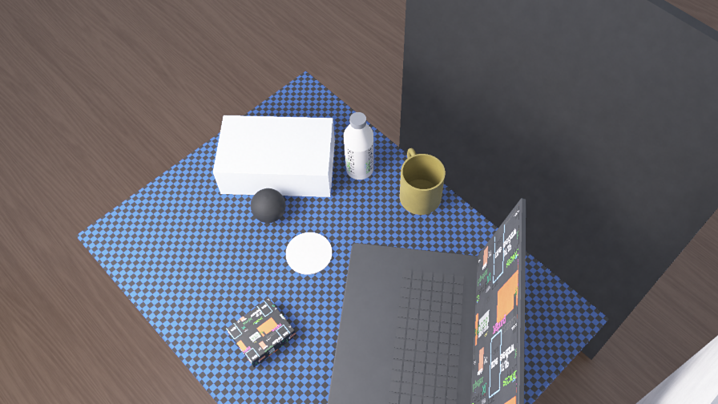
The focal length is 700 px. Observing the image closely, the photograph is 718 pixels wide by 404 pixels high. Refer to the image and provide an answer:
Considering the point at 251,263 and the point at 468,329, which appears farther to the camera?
the point at 251,263

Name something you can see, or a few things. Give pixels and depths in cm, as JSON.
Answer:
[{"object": "box", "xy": [261, 332], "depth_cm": 120.1}, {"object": "coaster", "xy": [308, 253], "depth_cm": 130.4}, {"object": "ball", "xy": [268, 205], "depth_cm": 129.2}]

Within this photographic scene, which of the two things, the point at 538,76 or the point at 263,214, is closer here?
the point at 263,214

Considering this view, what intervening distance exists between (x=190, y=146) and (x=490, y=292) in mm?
1673

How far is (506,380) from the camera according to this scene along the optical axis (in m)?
1.00

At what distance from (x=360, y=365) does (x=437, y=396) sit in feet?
0.46

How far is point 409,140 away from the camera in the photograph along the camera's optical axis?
6.937 feet

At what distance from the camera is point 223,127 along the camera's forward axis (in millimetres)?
1366

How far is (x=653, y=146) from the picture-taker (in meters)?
1.36

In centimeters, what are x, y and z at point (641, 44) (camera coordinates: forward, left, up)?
(122.7, -49.8, 27.8)

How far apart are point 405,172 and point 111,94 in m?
1.76

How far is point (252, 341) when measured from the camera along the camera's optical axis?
1.19 metres

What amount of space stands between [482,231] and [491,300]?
0.687 feet

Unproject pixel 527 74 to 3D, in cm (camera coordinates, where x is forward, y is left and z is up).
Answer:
(151.0, -36.6, 27.6)

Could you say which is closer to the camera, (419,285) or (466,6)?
(419,285)

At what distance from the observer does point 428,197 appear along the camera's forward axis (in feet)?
4.24

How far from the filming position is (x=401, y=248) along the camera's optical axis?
1297 mm

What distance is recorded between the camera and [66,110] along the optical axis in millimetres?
2663
